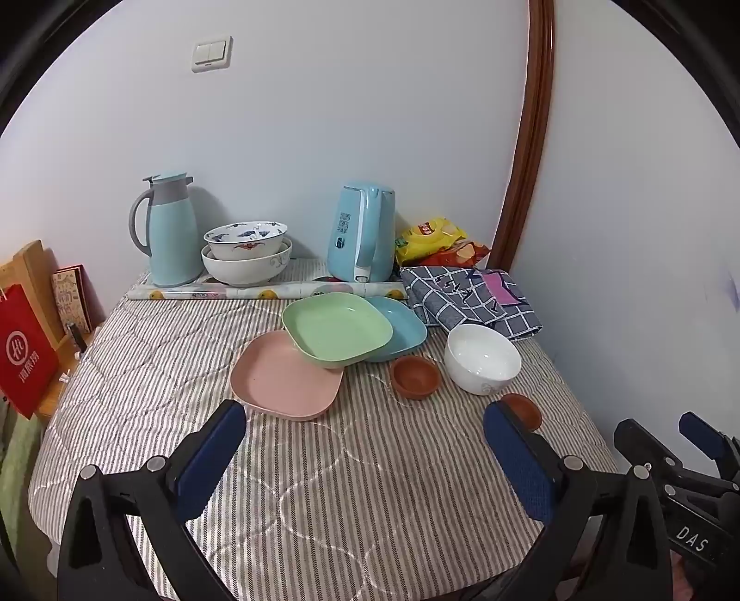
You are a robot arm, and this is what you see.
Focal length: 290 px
### Before I pick it up, is the light blue kettle seen at (363, 230) wider than 0.2 m? Answer yes or no.
No

### The brown bowl seen at (415, 376) and the light blue kettle seen at (363, 230): which one is nearer to the camera?
The brown bowl

### Distance of the green plate seen at (337, 328) from the lens (m)?
0.429 m

